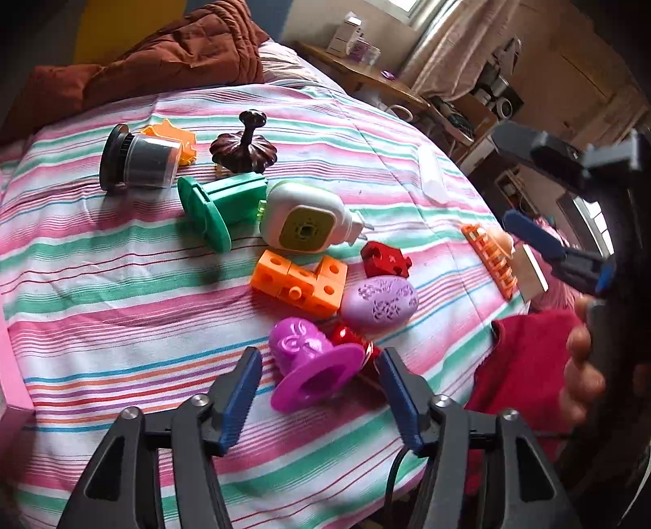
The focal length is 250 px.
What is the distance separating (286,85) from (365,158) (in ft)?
0.843

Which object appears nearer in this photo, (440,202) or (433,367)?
(433,367)

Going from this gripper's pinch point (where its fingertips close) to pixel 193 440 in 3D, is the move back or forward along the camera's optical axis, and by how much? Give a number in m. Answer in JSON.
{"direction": "back", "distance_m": 0.076}

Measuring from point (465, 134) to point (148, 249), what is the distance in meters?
1.825

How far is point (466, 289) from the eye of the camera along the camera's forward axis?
26.9 centimetres

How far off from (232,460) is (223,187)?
172mm

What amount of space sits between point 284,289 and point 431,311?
0.143m

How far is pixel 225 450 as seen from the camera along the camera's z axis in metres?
0.061

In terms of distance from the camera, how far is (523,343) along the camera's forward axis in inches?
8.40

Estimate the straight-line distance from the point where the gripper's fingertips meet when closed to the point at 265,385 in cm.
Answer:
4.1

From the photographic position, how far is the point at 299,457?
12.1 cm

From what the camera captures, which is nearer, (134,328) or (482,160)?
(134,328)

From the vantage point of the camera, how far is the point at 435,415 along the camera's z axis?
0.069 m

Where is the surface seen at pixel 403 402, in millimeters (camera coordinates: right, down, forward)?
(29, 42, 77)

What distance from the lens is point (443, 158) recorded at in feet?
1.674

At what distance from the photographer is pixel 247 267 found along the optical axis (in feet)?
0.565

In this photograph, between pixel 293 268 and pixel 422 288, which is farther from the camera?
pixel 422 288

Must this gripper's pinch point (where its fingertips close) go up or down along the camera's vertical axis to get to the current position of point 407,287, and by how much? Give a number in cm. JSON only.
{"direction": "up", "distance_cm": 3.2}

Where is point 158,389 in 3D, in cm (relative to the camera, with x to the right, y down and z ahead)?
(-8.9, 5.8, 10.9)

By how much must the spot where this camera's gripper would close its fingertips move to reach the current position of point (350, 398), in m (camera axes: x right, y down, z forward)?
(0.020, 0.040, 0.021)

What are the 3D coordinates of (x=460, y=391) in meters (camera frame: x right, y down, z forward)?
(0.132, 0.100, 0.193)

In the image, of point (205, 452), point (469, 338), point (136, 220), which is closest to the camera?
point (205, 452)

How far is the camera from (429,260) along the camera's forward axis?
0.259 meters

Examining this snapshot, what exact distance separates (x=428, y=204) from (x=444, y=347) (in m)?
0.226

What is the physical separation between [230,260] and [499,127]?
7.03 inches

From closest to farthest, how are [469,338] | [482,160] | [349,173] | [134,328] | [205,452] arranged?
[205,452]
[134,328]
[469,338]
[349,173]
[482,160]

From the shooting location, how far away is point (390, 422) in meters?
0.152
